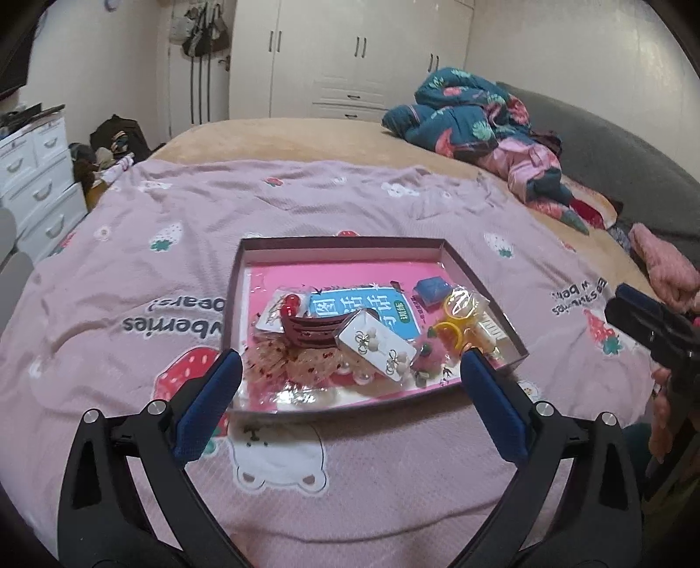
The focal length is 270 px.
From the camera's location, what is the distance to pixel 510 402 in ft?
0.227

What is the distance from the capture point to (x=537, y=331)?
1.015 ft

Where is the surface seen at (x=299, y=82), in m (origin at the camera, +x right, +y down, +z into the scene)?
(-0.457, -1.813, 1.983)

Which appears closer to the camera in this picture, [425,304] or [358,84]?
[425,304]

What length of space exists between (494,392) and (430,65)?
3.091 metres

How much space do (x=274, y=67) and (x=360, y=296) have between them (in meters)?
2.539

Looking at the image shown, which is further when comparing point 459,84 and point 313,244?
point 459,84

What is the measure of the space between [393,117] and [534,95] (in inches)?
52.04

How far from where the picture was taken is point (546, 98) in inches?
48.88

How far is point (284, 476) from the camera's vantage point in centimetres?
16.0

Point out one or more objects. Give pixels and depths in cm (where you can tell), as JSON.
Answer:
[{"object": "pink strawberry blanket", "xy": [131, 271], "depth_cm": 27.9}, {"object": "red cherry clip", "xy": [291, 305], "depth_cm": 25.6}, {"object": "shallow cardboard box", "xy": [346, 244], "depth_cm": 36.4}, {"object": "grey headboard", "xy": [613, 144]}, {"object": "white earring card", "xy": [376, 350], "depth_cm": 22.1}, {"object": "crumpled teal floral quilt", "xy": [473, 114], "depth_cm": 97.9}]

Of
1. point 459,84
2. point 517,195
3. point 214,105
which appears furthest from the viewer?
point 214,105

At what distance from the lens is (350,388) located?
0.759 ft

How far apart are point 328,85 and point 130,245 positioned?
2.491 m

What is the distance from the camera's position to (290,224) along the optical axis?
0.415 metres

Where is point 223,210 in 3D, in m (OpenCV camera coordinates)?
(-0.217, -0.117, 0.419)

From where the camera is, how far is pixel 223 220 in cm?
39.6

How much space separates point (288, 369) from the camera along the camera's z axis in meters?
0.209
